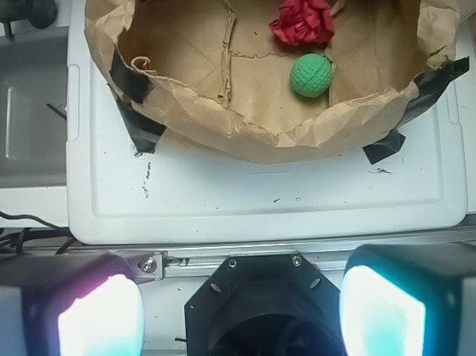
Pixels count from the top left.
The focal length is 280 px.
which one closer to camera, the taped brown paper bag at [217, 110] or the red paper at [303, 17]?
taped brown paper bag
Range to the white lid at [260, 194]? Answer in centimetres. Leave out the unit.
28.2
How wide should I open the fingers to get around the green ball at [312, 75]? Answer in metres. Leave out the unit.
0.039
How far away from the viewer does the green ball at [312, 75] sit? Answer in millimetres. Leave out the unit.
255
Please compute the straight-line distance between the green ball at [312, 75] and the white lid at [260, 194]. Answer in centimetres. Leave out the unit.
12.3
